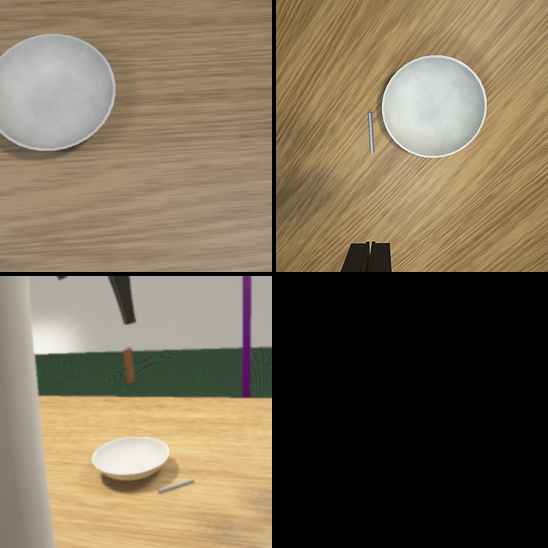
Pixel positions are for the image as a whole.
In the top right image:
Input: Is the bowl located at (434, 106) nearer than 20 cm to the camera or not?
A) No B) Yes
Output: A)
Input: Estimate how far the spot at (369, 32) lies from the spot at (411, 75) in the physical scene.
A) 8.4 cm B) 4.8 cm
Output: A)
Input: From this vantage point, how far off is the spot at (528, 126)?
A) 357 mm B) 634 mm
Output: A)
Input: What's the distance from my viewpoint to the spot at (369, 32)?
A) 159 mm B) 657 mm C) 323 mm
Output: C)
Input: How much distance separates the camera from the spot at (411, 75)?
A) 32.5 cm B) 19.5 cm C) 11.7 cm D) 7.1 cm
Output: A)
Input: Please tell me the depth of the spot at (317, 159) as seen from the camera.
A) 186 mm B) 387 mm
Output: B)
